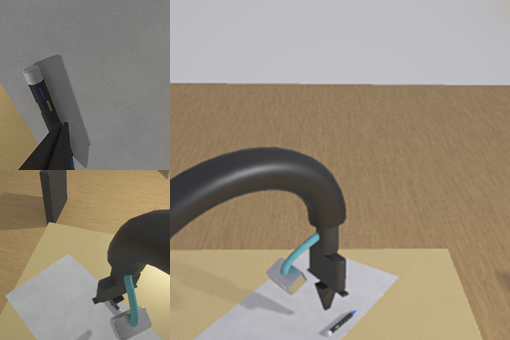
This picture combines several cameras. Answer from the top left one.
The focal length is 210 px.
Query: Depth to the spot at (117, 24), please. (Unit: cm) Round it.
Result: about 12cm
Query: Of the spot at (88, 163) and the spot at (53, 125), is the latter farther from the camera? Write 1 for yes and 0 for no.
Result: 0
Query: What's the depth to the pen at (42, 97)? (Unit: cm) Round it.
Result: about 14cm
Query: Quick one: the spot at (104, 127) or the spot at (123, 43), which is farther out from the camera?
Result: the spot at (104, 127)
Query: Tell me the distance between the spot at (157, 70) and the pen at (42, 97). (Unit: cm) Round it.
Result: about 8cm
